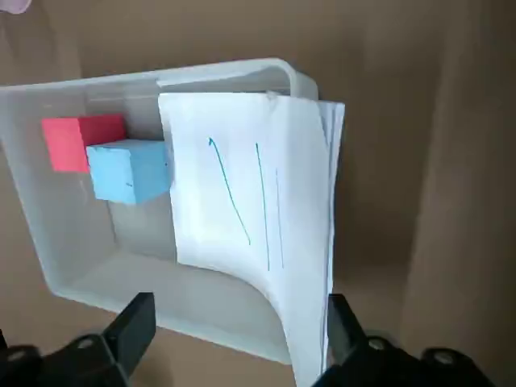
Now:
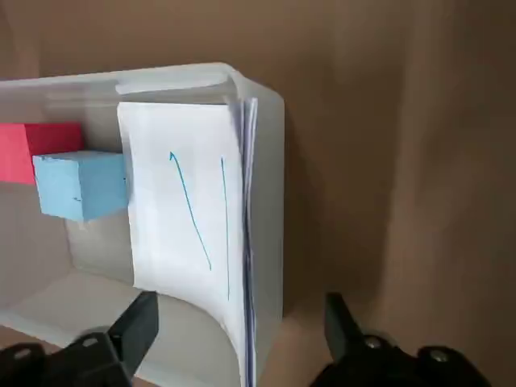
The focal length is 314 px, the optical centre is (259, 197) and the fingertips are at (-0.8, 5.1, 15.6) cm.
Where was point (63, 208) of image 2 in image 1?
[117, 193]
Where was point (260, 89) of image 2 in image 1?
[302, 79]
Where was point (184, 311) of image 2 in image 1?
[226, 282]
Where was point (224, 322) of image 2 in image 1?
[266, 291]
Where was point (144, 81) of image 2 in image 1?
[186, 76]
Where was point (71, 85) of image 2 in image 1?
[116, 83]
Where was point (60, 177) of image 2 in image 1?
[113, 165]
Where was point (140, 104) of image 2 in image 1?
[179, 94]
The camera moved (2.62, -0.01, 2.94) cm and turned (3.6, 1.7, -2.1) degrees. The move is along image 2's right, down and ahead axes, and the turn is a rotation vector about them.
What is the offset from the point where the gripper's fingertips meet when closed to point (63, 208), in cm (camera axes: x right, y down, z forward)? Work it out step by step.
Same point in image 1: (117, 193)
Lens distortion: small
Corrected for the turn = (117, 193) rotated by (-3.6, -1.7, 2.1) degrees = (105, 207)
Disparity in x = 105 - 63 = 42 px
Pixels from centre = 105 - 259 = -154 px
Depth = (focal length * move right - pixels from centre * move ahead) / disparity = (314 * 2.62 - (-154) * 2.94) / 42 = (822.68 - (-452.76)) / 42 = 1275.44 / 42 = 30.4 cm
Right of the camera ~ -19.2 cm
Down from the camera ~ 1.0 cm
Offset = (right, down, depth) - fingertips = (-19.2, 1.0, 30.4) - (-0.8, 5.1, 15.6) = (-18.4, -4.1, 14.8) cm
Between the fingers? no
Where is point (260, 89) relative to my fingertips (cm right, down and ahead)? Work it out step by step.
Same point in image 1: (302, 79)
Lens distortion: small
Corrected for the turn = (302, 79) rotated by (-3.6, -1.7, 2.1) degrees = (296, 103)
Disparity in x = 296 - 260 = 36 px
Pixels from centre = 296 - 259 = 37 px
Depth = (focal length * move right - pixels from centre * move ahead) / disparity = (314 * 2.62 - 37 * 2.94) / 36 = (822.68 - 108.78) / 36 = 713.9 / 36 = 19.8 cm
Right of the camera = (x - centre x) * depth / focal length = (260 - 259) * 19.8 / 314 = 0.1 cm
Down from the camera = (y - centre y) * depth / focal length = (89 - 197) * 19.8 / 314 = -6.8 cm
Offset = (right, down, depth) - fingertips = (0.1, -6.8, 19.8) - (-0.8, 5.1, 15.6) = (0.9, -11.9, 4.2) cm
Between the fingers? no
